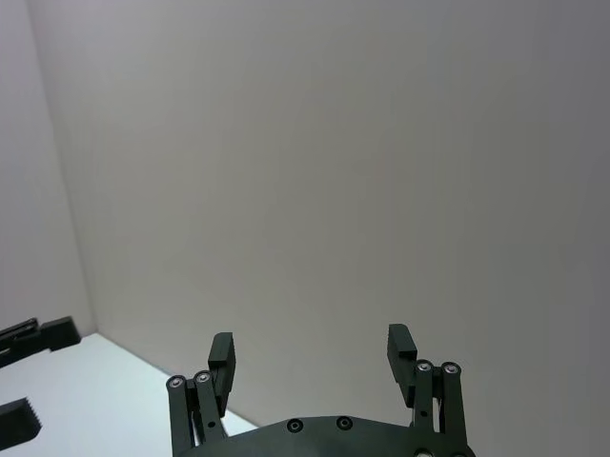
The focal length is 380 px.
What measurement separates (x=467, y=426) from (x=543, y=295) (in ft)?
0.326

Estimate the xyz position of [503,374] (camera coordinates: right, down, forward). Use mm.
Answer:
(110, 80, 204)

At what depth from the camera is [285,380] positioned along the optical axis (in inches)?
14.13

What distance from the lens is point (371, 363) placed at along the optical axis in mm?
275

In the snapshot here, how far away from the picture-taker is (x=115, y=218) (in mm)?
573

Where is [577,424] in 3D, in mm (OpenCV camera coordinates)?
(134, 96, 182)

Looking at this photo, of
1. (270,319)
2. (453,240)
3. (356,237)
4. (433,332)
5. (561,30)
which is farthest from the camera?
(270,319)

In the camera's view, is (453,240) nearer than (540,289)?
No

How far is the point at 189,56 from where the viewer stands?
0.362 m

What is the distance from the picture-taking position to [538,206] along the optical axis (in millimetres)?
177

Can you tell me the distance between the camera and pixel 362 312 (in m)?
0.271

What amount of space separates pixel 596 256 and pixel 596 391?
65 millimetres

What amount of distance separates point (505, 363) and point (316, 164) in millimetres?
172

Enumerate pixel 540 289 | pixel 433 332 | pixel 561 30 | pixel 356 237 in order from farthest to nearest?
pixel 356 237, pixel 433 332, pixel 540 289, pixel 561 30

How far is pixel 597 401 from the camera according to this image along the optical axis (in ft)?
0.570

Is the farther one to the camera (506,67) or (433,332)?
(433,332)

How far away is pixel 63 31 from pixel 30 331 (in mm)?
524

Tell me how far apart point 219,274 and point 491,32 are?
1.062 ft

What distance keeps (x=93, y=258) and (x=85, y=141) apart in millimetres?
217

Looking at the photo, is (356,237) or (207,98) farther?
(207,98)

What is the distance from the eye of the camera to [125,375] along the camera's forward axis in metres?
0.561

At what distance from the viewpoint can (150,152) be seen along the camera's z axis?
457 mm

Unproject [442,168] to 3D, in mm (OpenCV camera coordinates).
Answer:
(78, -33, 207)
